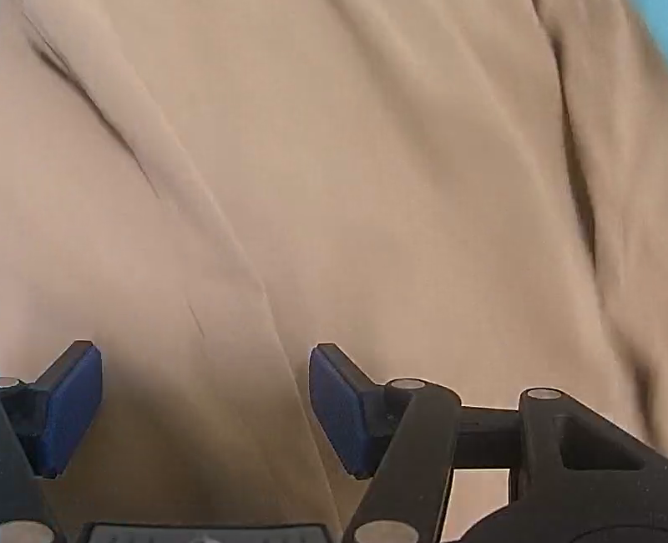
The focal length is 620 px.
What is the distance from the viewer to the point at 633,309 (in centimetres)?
25.0

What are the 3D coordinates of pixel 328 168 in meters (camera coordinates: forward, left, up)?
(0.236, 0.002, 0.039)

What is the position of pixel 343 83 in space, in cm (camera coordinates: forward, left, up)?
(24.6, -0.5, 7.5)

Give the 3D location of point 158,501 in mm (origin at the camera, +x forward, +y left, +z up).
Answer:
(187, 54, -76)

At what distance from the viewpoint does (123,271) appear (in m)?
0.204

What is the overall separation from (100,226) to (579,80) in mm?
224

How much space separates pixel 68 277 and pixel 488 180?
16.5 centimetres

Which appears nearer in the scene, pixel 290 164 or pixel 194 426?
pixel 194 426

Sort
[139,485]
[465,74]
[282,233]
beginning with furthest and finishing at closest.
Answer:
[465,74], [282,233], [139,485]

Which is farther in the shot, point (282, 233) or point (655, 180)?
point (655, 180)

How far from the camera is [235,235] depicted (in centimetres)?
21.6

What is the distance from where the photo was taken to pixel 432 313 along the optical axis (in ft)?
0.764

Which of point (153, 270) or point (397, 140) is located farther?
point (397, 140)

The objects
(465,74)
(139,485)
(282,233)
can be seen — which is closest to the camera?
(139,485)

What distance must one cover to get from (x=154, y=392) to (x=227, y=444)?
0.096ft

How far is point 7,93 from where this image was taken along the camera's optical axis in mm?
210

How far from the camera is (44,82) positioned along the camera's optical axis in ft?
0.706

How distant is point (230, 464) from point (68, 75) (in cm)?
15.7

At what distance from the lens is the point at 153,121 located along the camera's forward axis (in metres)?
0.217

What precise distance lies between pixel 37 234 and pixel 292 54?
124 mm

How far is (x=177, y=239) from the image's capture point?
0.212 meters

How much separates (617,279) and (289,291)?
0.467 feet

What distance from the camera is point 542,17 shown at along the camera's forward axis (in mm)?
288
